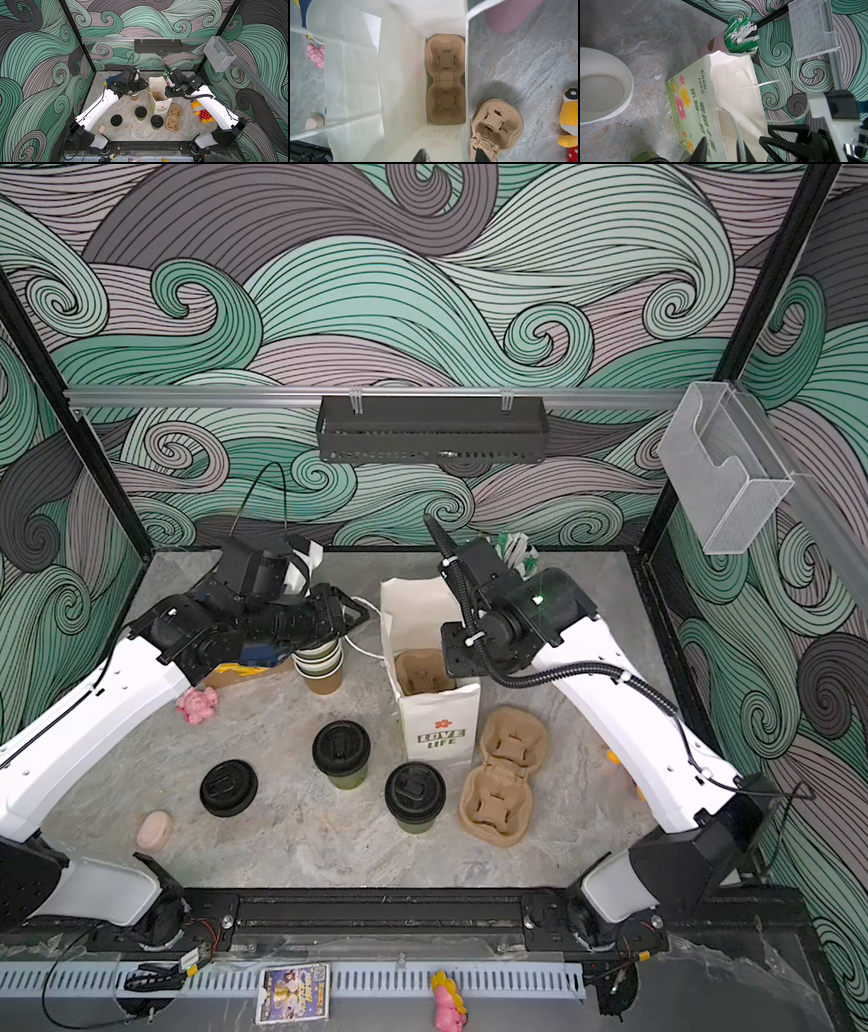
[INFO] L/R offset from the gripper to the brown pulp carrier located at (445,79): Left by 0.8 centimeters.
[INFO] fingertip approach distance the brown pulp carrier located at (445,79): 22.8 centimeters.
